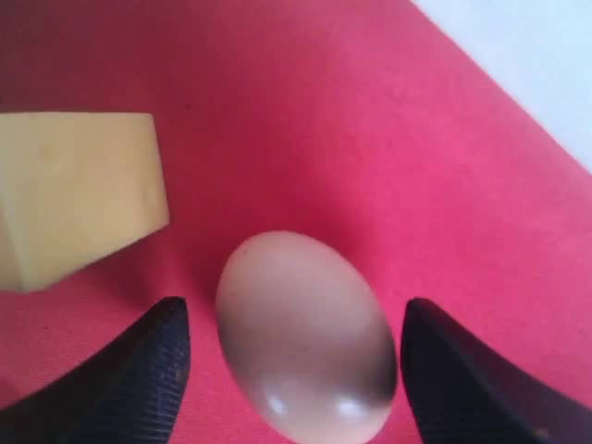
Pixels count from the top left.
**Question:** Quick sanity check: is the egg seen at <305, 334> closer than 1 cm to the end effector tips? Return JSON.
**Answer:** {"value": false}

